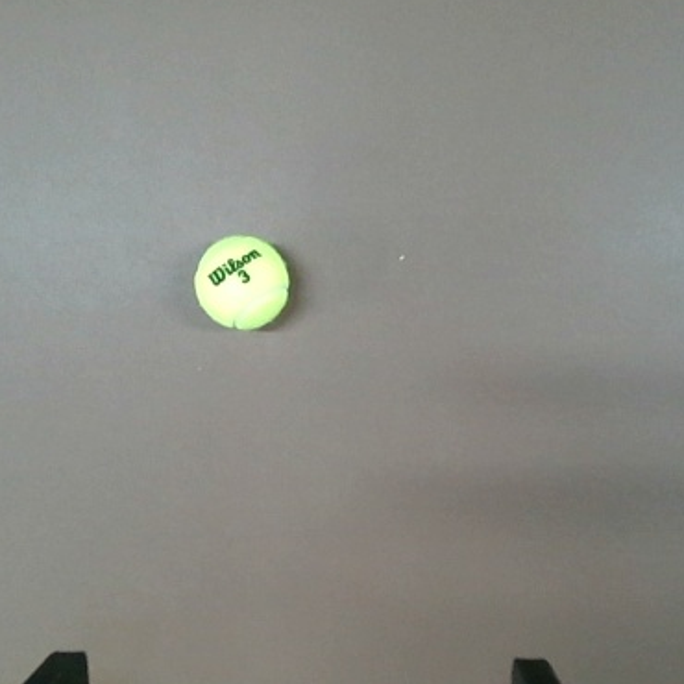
[request] Would the ball go between two walls 98 millimetres apart?
[reply] Yep
[request] What distance is the ball from the camera at in millimetres?
[reply] 508 millimetres
